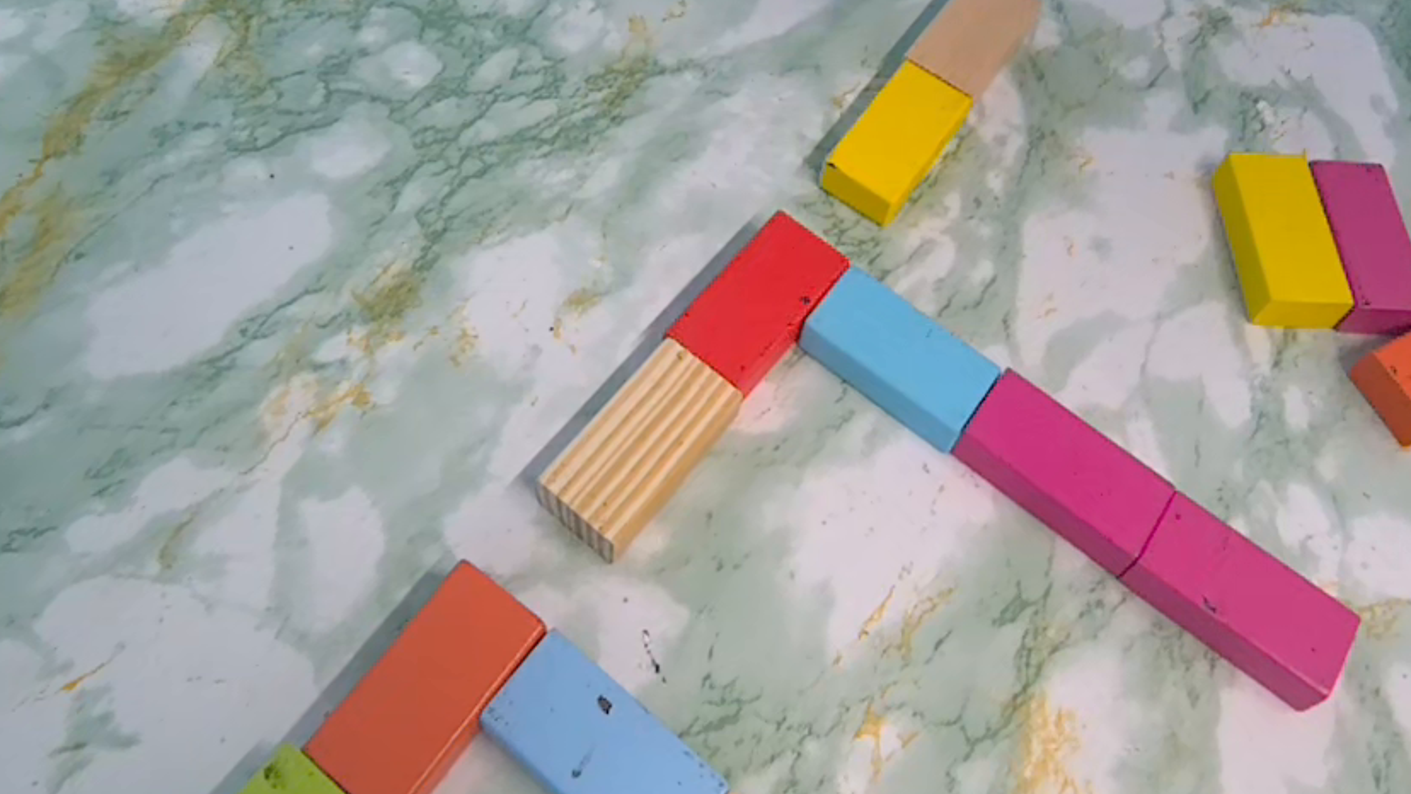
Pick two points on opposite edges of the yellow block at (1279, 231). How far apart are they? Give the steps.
Real span: about 6.2 cm
Edges: (1257, 155), (1307, 326)
Span in the image = sqrt((1307 - 1257)^2 + (326 - 155)^2) = 178 px
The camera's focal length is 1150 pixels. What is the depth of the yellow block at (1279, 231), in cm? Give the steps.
Distance from the camera = focal length * real span / span in the image = 1150 * 6.2 / 178 = 40.1 cm
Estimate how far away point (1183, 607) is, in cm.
33.1
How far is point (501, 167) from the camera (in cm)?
39.4
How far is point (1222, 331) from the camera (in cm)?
39.2
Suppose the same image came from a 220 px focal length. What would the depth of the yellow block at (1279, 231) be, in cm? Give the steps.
Distance from the camera = focal length * real span / span in the image = 220 * 6.2 / 178 = 7.7 cm
